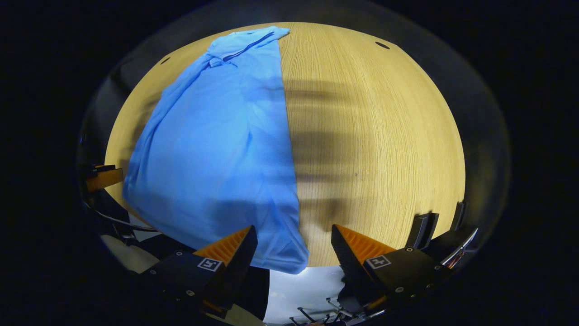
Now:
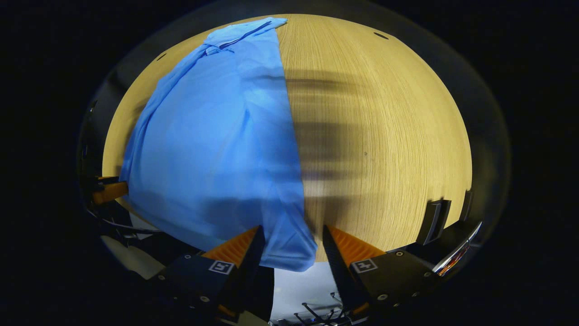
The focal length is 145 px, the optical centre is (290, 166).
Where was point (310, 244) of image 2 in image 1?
[303, 249]
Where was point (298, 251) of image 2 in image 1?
[292, 255]
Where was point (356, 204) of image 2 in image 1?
[347, 210]
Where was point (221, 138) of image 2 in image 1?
[224, 146]
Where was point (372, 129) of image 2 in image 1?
[365, 139]
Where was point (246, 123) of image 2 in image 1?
[247, 133]
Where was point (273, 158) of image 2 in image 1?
[270, 165]
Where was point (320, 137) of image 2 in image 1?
[315, 147]
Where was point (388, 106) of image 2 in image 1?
[383, 116]
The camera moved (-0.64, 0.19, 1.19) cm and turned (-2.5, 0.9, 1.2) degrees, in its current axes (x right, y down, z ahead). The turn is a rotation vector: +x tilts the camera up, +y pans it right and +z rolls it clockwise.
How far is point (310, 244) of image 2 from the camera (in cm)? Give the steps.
Same point in image 1: (303, 249)
Lens distortion: too large to triangulate
Depth ≈ 12.4 cm
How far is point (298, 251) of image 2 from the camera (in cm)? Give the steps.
Same point in image 1: (292, 255)
Lens distortion: too large to triangulate
Depth ≈ 12.4 cm
